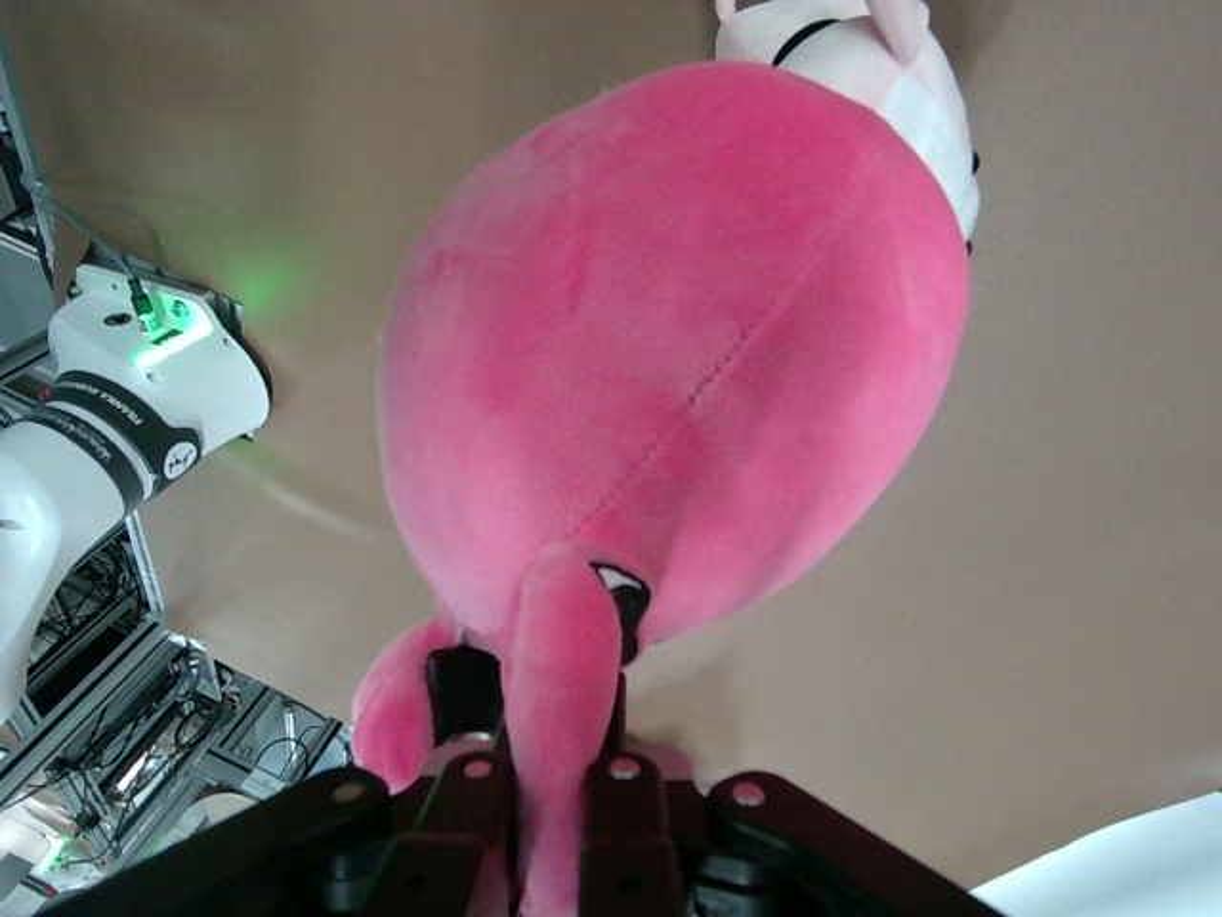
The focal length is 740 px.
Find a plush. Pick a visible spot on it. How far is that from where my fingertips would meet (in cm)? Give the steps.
Where the fingertips would meet: at (570, 746), depth ≈ 16.4 cm
Plush: at (676, 325), depth ≈ 14.9 cm
Forward = object depth − fingertip depth = 14.9 − 16.4 = -1.5 cm
Right of the fingertips ≈ 2.2 cm
Down from the fingertips ≈ -9.1 cm
Total distance = √(forward² + right² + down²) = √((-1.5)² + 2.2² + (-9.1)²) = 9.5 cm
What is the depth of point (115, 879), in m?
0.093
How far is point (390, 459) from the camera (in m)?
0.165
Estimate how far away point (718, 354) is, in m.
0.150
